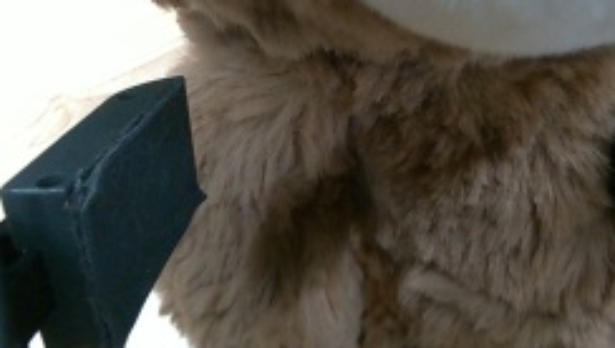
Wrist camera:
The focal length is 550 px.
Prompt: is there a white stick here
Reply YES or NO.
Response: NO.

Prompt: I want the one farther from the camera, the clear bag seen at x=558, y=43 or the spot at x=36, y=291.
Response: Clear bag not visible.

Prompt: Give a pixel on the torso, and its distance along the optical axis in cm.
Response: x=404, y=243, 10 cm

Prompt: distance from camera to the spot at x=523, y=155? [cm]
Response: Approx. 9 cm.

